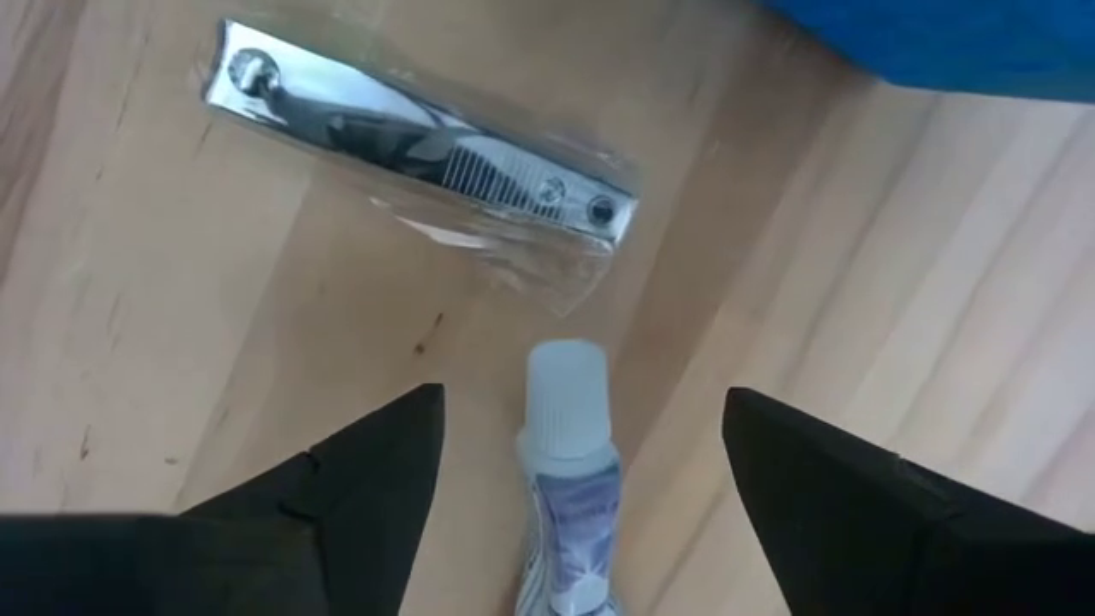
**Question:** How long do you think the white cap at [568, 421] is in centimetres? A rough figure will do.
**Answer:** I'd guess 2 centimetres.

